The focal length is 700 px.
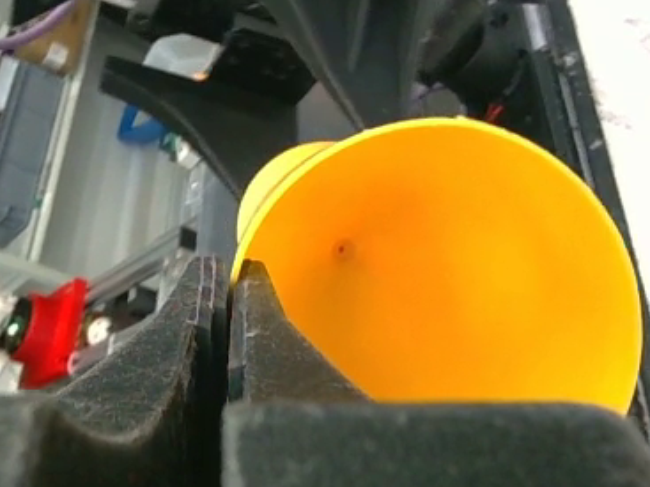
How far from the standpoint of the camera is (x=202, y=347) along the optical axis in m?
0.095

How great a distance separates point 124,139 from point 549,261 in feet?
9.227

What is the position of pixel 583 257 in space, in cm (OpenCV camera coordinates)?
(5.6, 0.3, 15.8)

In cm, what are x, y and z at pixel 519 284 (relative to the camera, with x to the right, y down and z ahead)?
(4.6, 0.9, 17.3)

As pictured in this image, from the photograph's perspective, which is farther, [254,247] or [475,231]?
[475,231]

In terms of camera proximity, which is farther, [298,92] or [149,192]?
[149,192]

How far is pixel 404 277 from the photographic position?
0.606 feet

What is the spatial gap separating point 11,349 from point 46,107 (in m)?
1.502

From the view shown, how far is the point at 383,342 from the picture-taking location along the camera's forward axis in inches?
7.24

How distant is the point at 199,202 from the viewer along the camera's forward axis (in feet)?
3.089

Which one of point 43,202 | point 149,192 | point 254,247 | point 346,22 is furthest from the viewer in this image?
point 149,192

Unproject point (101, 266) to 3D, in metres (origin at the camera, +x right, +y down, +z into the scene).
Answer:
(-0.808, 0.084, 2.469)

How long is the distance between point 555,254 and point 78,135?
8.760 feet

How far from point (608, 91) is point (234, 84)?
32.5 centimetres

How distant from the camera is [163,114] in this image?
1.050 feet

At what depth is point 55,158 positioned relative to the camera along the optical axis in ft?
7.213

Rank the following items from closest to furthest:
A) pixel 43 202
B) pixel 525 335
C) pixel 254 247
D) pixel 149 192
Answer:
pixel 254 247 → pixel 525 335 → pixel 43 202 → pixel 149 192

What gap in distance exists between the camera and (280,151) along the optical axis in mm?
335

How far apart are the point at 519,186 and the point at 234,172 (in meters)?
0.181

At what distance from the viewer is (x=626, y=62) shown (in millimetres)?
528

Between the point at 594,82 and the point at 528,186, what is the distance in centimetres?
43.1

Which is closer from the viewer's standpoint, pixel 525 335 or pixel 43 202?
pixel 525 335

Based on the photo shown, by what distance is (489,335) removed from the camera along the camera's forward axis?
0.576ft
